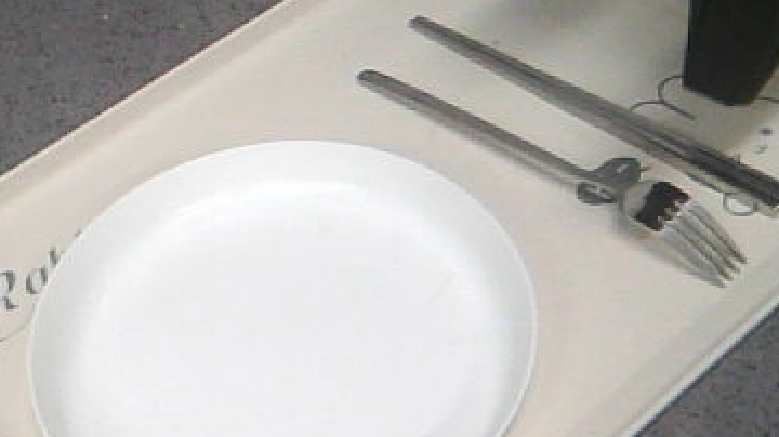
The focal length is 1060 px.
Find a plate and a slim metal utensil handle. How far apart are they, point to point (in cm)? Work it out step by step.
Plate: pixel (288, 312), depth: about 40.6 cm
Slim metal utensil handle: pixel (708, 165), depth: about 42.5 cm
Difference across the image: about 17.7 cm
Depth difference = 42.5 - 40.6 = 1.9 cm
Total distance = sqrt(difference across the image^2 + depth difference^2) = sqrt(17.7^2 + 1.9^2) = 17.8 cm
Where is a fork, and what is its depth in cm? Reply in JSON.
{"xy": [654, 204], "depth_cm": 40.2}
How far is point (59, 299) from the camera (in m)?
0.41
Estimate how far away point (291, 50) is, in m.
0.51
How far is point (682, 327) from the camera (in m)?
0.38
